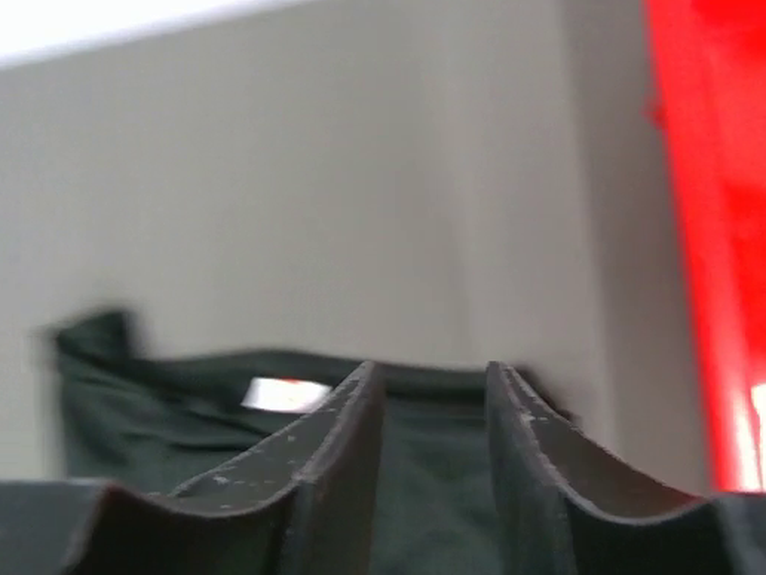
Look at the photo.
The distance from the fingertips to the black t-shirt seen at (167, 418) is 0.189 meters.
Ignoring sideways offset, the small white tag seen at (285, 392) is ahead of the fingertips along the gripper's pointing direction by 0.058 meters.
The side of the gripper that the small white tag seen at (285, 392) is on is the left.
